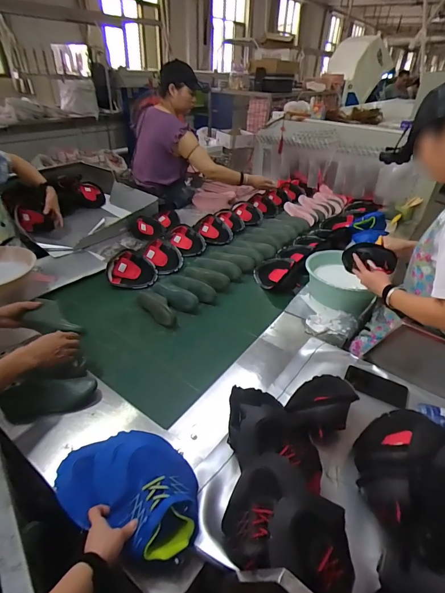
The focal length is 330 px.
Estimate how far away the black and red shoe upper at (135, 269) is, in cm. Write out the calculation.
Endpoints: (106, 272), (157, 272)
Physical span ~ 21.6 cm
Span in the image = 157 - 106 = 51 px
Depth = focal length * physical span / span in the image = 330 * 21.6 / 51 = 139.8 cm
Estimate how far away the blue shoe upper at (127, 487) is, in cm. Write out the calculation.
Endpoints: (55, 493), (198, 493)
Physical span ~ 28.3 cm
Span in the image = 198 - 55 = 143 px
Depth = focal length * physical span / span in the image = 330 * 28.3 / 143 = 65.3 cm
